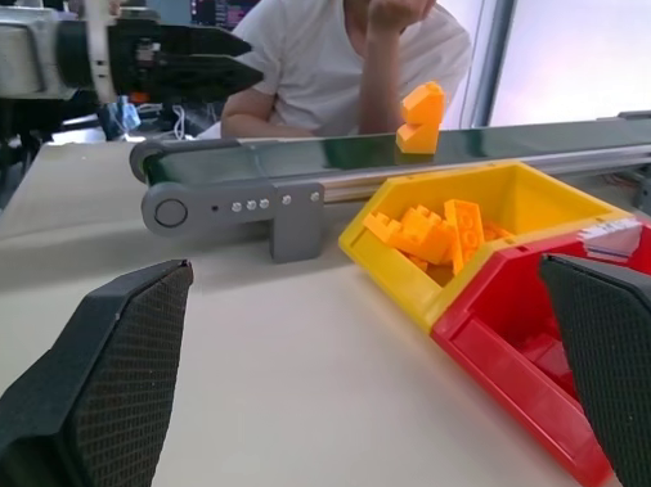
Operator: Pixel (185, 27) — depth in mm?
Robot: 399 millimeters
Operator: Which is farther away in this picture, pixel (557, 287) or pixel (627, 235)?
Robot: Pixel (627, 235)
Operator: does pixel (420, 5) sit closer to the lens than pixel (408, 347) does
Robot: No
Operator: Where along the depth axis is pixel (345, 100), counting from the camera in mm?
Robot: 961 millimeters
